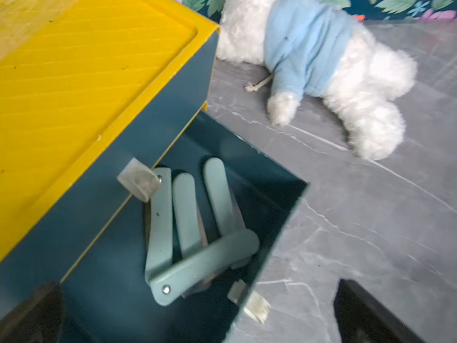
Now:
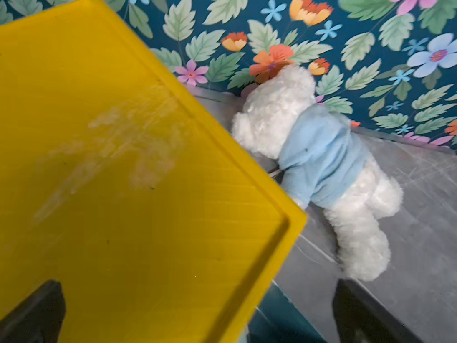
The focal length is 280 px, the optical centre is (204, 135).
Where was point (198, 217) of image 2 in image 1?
[103, 41]
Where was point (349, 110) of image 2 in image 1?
[347, 3]
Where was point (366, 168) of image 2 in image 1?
[354, 36]
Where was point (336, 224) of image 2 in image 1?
[338, 109]
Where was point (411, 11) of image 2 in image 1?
out of view
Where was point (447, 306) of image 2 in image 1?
out of view
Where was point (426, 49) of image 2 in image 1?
out of view
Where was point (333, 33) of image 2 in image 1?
out of view
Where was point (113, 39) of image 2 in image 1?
out of view
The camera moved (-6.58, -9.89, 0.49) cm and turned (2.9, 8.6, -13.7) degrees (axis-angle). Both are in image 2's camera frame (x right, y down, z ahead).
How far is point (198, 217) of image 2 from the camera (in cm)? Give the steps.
Same point in image 1: (103, 41)
Lens distortion: small, but non-square pixels can throw off triangulation
Depth by eye ≈ 14.9 cm
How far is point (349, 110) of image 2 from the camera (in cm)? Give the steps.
Same point in image 1: (347, 3)
Lens distortion: small, but non-square pixels can throw off triangulation
Depth by eye ≈ 57.5 cm
